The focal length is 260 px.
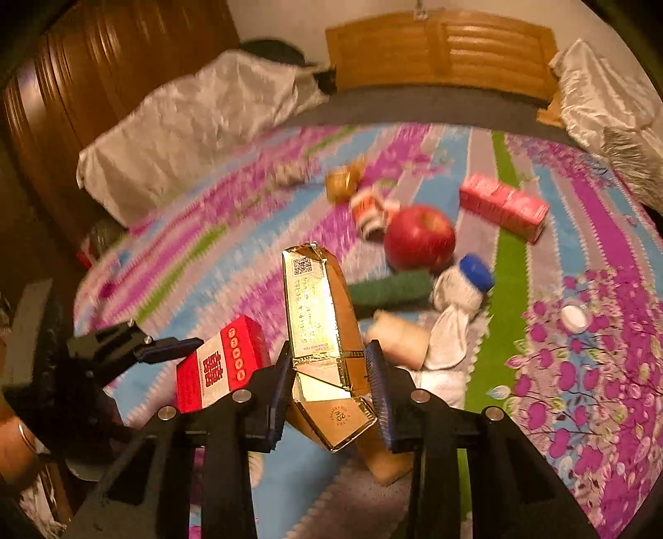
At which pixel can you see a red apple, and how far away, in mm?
[419,236], 235 mm

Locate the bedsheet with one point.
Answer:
(580,394)

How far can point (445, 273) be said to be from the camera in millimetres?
216

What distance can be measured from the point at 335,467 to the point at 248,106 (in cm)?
167.7

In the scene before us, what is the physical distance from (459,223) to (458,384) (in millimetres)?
226

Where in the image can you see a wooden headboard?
(439, 46)

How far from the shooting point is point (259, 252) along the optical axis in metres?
0.357

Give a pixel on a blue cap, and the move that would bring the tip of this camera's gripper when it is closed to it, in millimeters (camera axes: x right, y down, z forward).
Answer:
(477, 272), offset (128, -45, 70)

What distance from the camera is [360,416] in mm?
99

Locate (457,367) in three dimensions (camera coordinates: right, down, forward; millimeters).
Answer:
(103, 70, 182)

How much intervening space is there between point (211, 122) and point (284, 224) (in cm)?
118.4

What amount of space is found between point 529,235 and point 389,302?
21.6 centimetres

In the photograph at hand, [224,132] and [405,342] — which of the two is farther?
[224,132]

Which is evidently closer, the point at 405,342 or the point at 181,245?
the point at 405,342

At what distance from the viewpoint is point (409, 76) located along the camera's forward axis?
114.9 cm

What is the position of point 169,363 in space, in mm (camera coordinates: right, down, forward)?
(-202, 101, 259)

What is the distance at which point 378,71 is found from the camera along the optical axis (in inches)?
47.90

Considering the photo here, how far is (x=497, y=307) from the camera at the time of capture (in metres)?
0.210

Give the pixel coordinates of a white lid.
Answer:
[574, 318]

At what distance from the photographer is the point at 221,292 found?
1.050ft

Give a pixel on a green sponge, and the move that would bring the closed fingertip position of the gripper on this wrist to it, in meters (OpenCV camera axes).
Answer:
[390, 290], offset (0.050, -0.029, 0.092)

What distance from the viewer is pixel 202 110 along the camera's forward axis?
3.433 ft

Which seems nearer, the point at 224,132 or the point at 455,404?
the point at 455,404
